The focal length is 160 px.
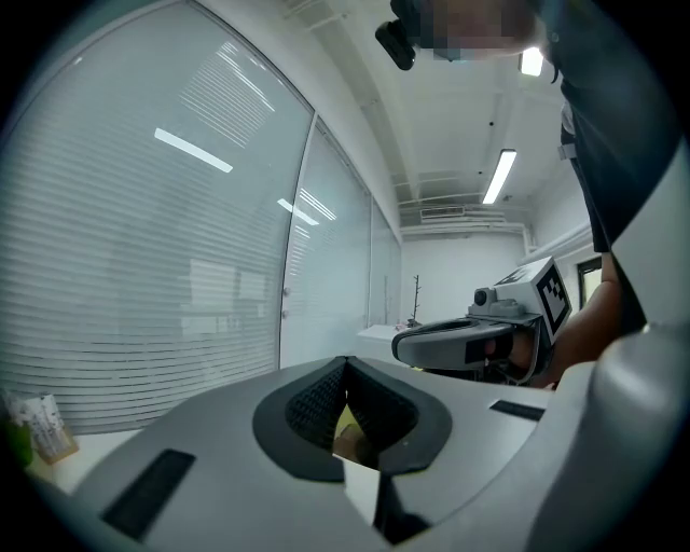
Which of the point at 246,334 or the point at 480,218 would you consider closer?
the point at 246,334

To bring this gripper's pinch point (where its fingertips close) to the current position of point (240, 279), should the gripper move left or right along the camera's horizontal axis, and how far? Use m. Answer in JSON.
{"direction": "left", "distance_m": 0.373}

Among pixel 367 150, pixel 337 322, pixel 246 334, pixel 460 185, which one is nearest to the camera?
pixel 246 334

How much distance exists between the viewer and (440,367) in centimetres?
11.3

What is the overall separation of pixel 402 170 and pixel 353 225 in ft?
7.19

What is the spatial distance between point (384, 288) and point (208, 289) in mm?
1939

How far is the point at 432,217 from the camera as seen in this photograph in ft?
9.76

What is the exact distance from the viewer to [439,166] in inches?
87.33

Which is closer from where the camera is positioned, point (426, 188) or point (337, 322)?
point (337, 322)

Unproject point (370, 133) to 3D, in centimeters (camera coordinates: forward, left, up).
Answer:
(180.0, -34.5, 198.5)

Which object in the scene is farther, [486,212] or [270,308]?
[486,212]

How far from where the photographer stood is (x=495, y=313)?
13.8cm

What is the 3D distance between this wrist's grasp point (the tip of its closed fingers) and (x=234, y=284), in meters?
0.54

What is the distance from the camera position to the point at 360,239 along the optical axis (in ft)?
4.71

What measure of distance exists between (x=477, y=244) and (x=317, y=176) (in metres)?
3.62

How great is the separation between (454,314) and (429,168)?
2.77m

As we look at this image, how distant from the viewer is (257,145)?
0.52 metres

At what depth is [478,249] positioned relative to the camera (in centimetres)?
289.0

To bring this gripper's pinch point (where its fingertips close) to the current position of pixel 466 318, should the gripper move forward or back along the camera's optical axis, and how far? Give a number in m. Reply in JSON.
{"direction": "forward", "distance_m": 0.061}

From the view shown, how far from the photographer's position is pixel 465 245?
303.2cm

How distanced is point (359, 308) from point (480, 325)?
126.2 cm

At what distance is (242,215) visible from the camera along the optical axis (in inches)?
19.94

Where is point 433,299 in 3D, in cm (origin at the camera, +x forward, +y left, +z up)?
(311.0, -182.8, -45.5)

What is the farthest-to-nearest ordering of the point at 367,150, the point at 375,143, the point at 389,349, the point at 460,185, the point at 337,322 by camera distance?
the point at 460,185, the point at 375,143, the point at 367,150, the point at 337,322, the point at 389,349

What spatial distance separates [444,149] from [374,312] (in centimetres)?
261.4

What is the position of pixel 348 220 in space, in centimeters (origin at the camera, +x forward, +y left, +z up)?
(124.2, -2.8, 44.7)

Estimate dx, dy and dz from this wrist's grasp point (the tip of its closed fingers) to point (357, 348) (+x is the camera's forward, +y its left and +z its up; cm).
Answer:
(75.5, -6.0, -34.7)
